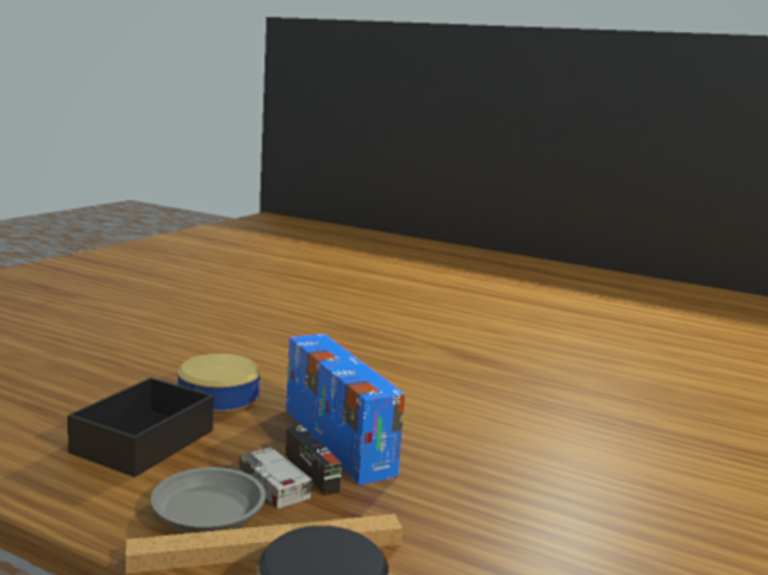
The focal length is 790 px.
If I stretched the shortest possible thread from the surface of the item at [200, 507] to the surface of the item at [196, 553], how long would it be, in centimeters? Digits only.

0.5

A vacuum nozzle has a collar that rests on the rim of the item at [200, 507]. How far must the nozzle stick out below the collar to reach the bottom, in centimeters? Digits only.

1.1

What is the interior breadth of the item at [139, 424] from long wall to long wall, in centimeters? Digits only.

7.2

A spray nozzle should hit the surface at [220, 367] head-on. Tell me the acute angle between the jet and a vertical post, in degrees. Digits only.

0

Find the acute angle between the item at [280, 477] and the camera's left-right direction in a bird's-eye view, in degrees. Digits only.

52

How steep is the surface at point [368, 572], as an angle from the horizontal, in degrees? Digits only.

0

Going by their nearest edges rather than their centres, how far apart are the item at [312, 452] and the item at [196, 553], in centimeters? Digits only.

5.6

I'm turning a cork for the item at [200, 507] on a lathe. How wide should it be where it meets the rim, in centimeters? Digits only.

8.0

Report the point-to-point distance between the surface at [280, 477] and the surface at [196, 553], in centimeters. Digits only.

10.8

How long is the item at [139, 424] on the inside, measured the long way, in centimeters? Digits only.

10.2

